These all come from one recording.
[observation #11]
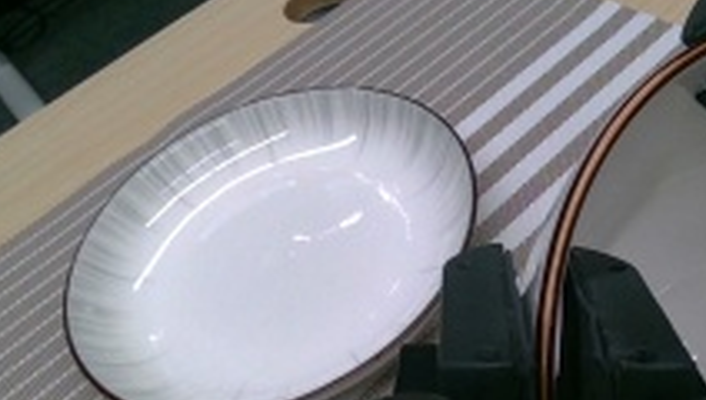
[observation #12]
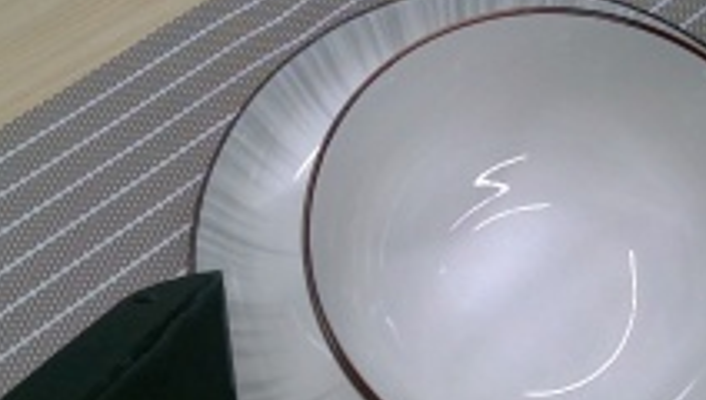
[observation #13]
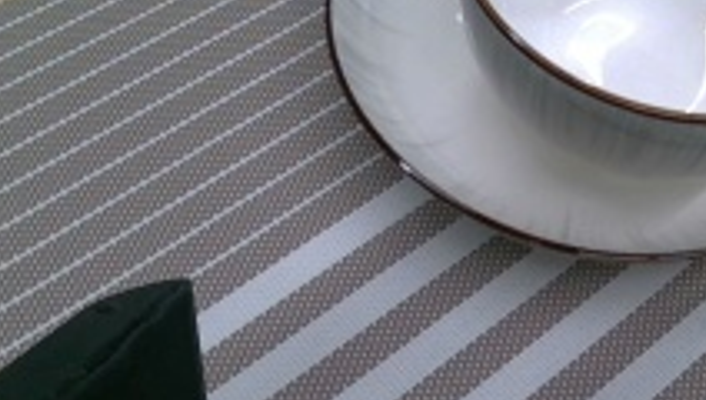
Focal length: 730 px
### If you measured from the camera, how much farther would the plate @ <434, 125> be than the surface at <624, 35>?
~5.6 cm.

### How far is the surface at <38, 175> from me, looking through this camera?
~25.4 cm.

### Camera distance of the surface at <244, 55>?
~27.1 cm.

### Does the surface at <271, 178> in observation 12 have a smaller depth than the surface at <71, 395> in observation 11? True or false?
True.

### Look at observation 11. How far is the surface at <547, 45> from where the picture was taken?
~39.8 cm.

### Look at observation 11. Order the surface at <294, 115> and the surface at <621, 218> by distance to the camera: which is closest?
The surface at <621, 218>.

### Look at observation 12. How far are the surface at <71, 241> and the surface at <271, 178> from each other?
~7.1 cm.

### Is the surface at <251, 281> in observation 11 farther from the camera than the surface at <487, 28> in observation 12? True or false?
True.

